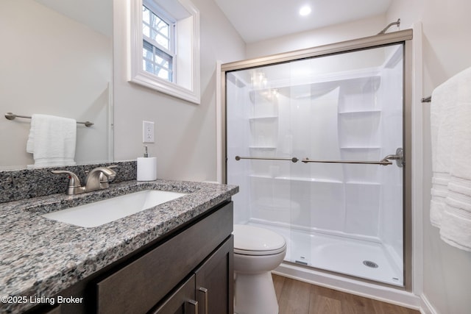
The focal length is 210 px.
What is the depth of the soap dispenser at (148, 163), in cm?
103.6
